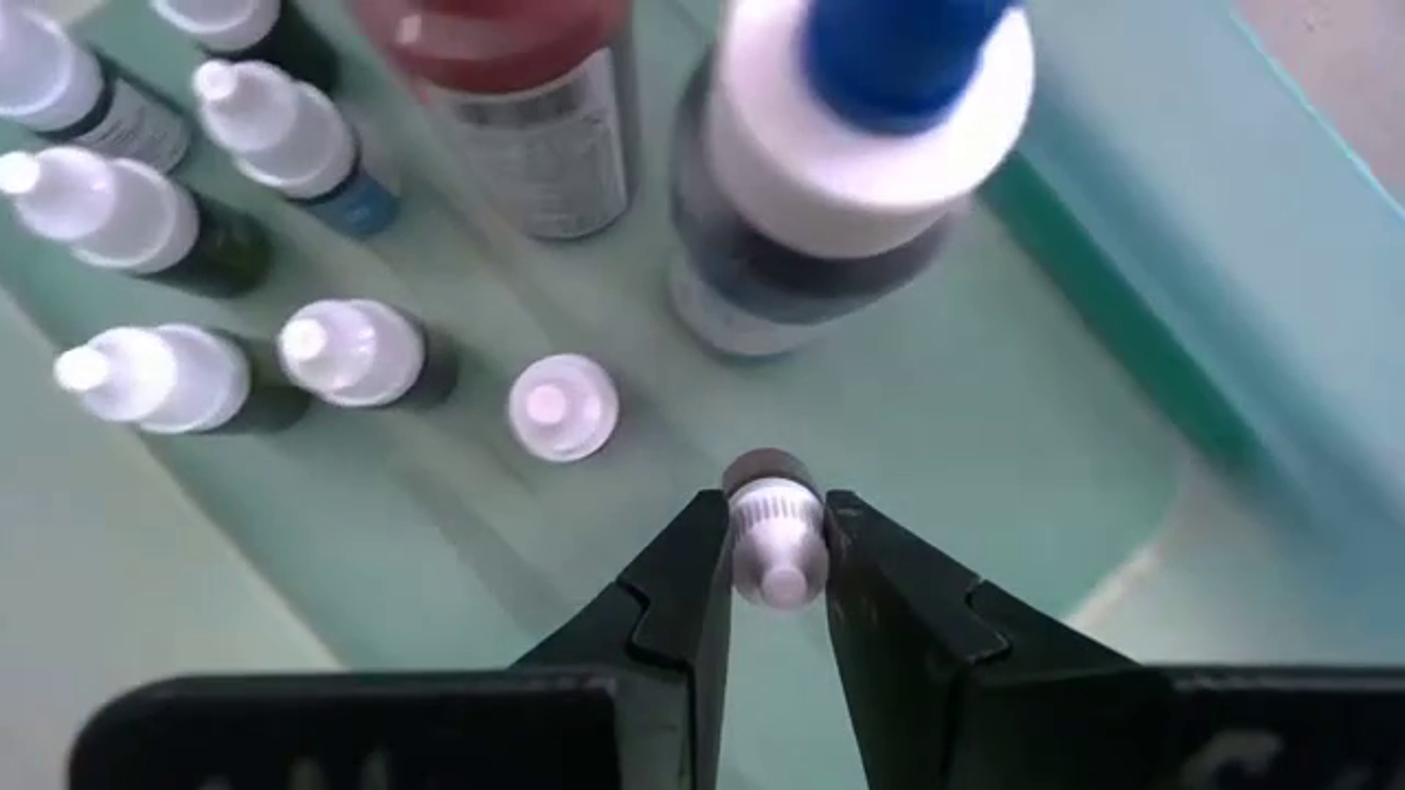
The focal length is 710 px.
Q: Suppose the white cap seen at (563, 398) and the blue bottle seen at (850, 123) swapped spots. In the image, which side of the blue bottle seen at (850, 123) would the white cap seen at (563, 398) then be on: right or left?
[A] left
[B] right
A: B
Q: Which horizontal direction in the image must a gripper holding the larger red bottle seen at (514, 66) go to deliver it to the blue bottle seen at (850, 123), left or right?
[A] right
[B] left
A: A
Q: If a cloth is pulled across the picture starting from the right edge, which gets covered first: the small white-capped bottle seen at (172, 376) or the larger red bottle seen at (514, 66)?
[A] the small white-capped bottle
[B] the larger red bottle
A: B
Q: Which vertical edge of the picture, right or left, is furthest from the small white-capped bottle seen at (172, 376)?
[A] right
[B] left
A: A
Q: If you ran a tape measure from the lens to each object, which of the small white-capped bottle seen at (172, 376) or the blue bottle seen at (850, 123) would give the smaller reading?
[A] the blue bottle
[B] the small white-capped bottle
A: A
